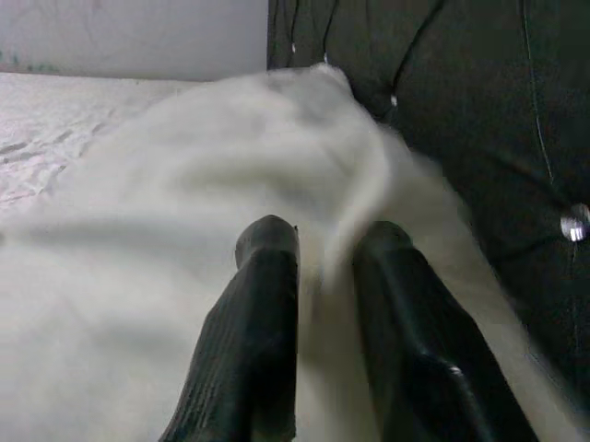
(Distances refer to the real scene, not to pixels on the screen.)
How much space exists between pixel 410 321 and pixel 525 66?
256 millimetres

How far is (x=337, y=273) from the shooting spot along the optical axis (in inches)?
3.61

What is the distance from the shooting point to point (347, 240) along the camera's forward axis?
0.300 ft

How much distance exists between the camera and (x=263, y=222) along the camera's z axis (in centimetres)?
9.0

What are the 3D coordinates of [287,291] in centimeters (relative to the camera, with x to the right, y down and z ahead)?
(-0.1, 1.3, 6.8)

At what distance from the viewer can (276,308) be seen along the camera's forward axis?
6.3cm

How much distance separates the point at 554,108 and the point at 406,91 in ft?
0.609

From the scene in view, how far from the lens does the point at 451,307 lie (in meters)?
0.065

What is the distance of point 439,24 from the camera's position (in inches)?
13.25

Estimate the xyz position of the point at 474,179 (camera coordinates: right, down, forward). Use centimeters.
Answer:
(14.2, -3.0, 29.4)

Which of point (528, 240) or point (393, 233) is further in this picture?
point (528, 240)

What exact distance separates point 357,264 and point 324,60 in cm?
64.1

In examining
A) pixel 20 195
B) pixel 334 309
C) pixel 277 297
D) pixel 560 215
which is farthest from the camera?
pixel 20 195

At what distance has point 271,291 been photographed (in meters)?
0.066

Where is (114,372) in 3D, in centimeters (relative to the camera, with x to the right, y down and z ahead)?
(-5.2, 4.5, 11.0)

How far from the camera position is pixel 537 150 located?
239 millimetres

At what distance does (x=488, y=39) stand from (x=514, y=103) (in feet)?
0.196

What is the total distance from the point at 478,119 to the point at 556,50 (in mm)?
70

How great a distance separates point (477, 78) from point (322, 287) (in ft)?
0.886

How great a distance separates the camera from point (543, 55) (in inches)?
9.24

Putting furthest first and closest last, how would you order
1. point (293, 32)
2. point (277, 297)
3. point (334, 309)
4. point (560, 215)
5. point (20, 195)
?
point (293, 32) > point (20, 195) > point (560, 215) > point (334, 309) > point (277, 297)

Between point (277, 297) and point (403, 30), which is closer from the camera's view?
point (277, 297)

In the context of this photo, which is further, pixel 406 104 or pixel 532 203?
pixel 406 104
